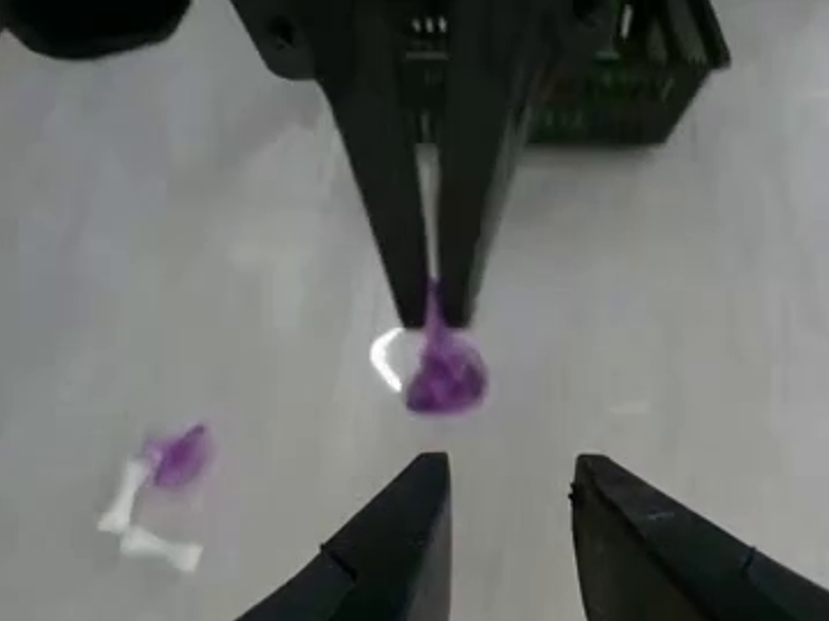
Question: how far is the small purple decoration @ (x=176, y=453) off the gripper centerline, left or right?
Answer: left 4.1 inches

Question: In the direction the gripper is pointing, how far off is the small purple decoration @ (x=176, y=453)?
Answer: 5.1 inches

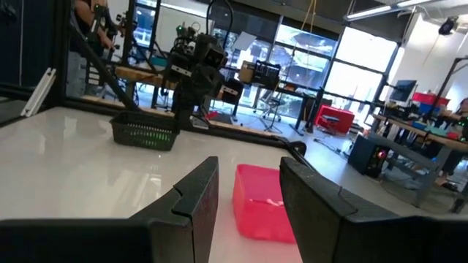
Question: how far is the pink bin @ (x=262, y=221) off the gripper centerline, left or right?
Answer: right 1.2 inches

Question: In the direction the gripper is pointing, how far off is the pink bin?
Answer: 7.0 inches

